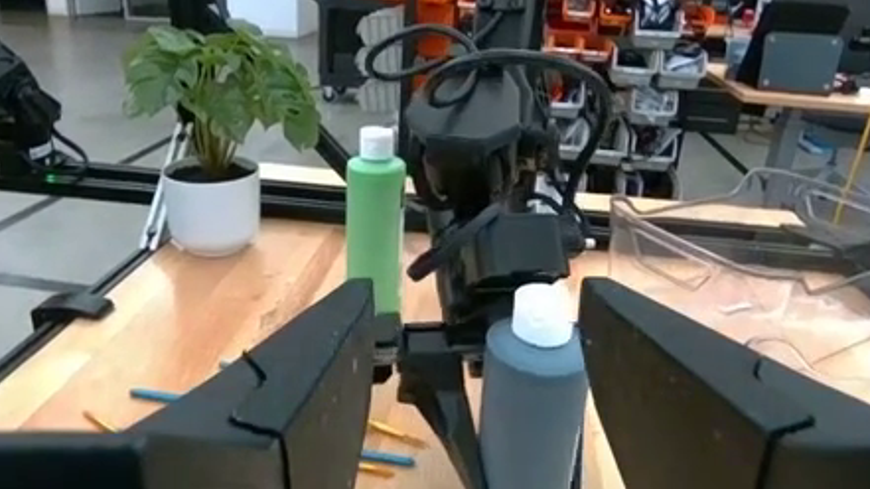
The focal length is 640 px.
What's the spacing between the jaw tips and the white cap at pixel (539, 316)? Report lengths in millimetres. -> The white cap at pixel (539, 316) is 180mm away.
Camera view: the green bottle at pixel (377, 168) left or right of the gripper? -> Looks like left.
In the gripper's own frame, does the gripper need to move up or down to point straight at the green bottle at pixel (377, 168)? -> Move down.
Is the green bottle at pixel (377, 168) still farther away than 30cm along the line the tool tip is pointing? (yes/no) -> Yes
